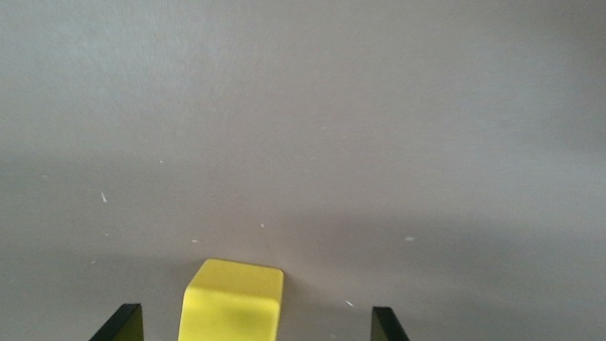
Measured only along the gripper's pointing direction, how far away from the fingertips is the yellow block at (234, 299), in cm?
3.9 centimeters
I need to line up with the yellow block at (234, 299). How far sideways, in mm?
Left 16 millimeters
